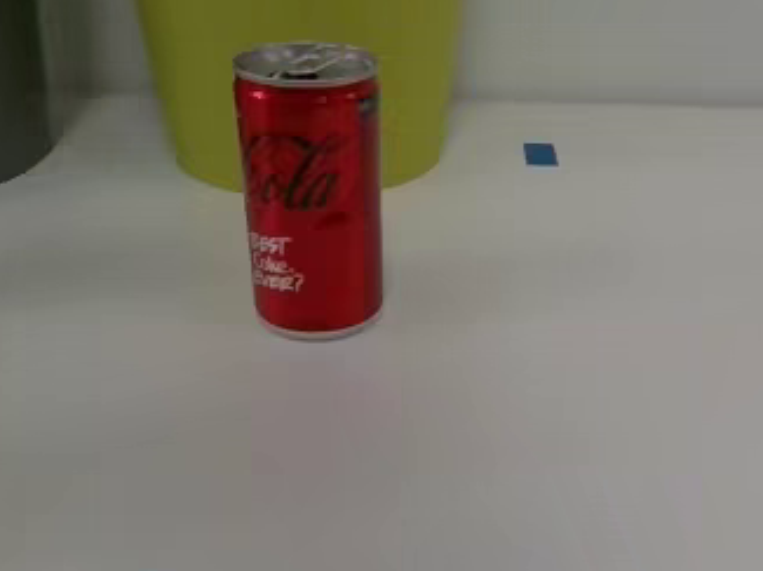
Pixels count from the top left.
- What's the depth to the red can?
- 0.327 m
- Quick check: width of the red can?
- 0.050 m
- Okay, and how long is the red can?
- 0.109 m
